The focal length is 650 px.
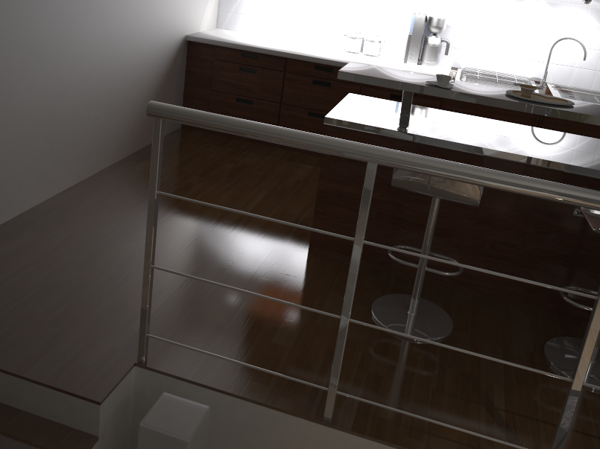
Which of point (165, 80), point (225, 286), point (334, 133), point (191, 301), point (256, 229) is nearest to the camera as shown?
point (225, 286)

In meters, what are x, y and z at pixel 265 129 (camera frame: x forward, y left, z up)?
(2.12, 0.11, 0.31)

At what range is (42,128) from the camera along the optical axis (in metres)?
3.60

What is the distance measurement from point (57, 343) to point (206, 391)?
63cm

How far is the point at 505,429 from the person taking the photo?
2588 mm

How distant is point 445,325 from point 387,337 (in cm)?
32

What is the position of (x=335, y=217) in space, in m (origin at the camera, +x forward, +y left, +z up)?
(3.56, -0.19, 0.04)

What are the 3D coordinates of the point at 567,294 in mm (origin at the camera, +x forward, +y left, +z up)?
(3388, -1337, -342)

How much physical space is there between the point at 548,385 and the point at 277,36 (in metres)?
3.79

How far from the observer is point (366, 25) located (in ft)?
17.7

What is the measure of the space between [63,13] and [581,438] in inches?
127

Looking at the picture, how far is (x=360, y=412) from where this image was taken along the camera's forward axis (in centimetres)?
255

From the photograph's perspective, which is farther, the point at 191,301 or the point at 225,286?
the point at 191,301

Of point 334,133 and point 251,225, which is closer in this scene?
point 334,133

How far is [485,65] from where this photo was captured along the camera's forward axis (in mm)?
5260

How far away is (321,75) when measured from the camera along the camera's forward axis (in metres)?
5.00

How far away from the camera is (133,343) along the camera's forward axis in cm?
272

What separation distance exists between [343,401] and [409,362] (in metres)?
0.43

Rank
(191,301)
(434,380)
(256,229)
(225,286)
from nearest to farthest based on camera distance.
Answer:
(225,286) → (434,380) → (191,301) → (256,229)

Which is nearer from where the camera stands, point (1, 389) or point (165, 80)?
point (1, 389)

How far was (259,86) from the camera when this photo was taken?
16.9 ft

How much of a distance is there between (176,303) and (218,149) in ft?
7.50

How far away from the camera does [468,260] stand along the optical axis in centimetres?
346
